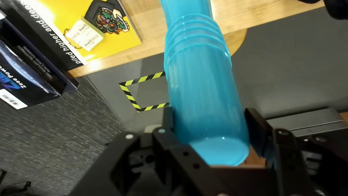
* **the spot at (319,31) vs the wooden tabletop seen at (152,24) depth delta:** 104 centimetres
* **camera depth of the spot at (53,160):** 297 centimetres
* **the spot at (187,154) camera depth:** 9 centimetres
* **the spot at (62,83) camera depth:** 46 centimetres
